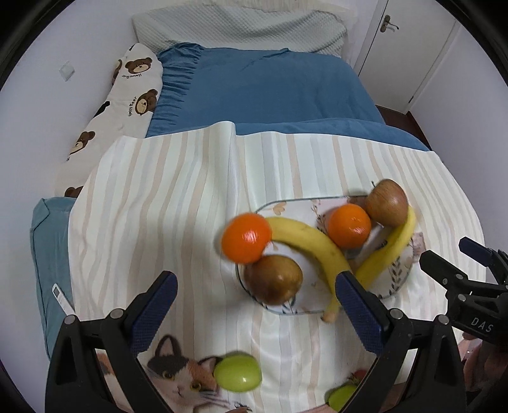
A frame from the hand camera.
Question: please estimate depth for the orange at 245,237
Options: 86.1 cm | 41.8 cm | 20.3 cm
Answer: 20.3 cm

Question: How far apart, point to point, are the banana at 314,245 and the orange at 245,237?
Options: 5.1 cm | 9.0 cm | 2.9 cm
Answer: 9.0 cm

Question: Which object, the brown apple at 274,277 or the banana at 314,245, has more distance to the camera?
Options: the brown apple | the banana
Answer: the banana

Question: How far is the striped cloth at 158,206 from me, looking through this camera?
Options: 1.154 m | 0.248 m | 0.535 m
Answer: 0.248 m

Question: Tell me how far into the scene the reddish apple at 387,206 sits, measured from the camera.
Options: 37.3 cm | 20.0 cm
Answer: 20.0 cm

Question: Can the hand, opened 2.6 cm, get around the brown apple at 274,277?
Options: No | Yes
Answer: No

